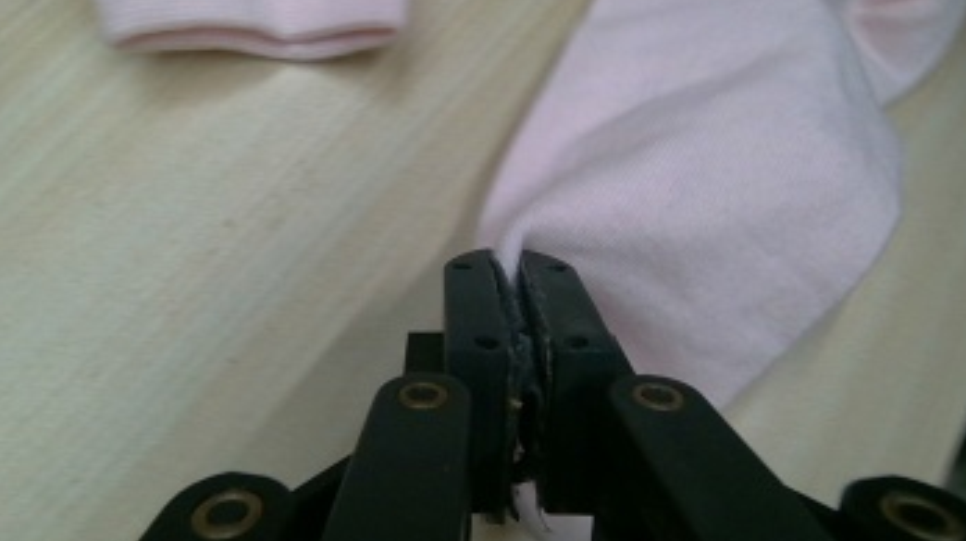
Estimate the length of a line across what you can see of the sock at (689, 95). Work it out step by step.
Real span ≈ 6.9 cm
Edge pixels: (574, 36), (899, 204)
Apparent span = √((899 - 574)² + (204 - 36)²) = 366 px
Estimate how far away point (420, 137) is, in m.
0.137
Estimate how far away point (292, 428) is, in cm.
11.8
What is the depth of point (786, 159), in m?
0.096
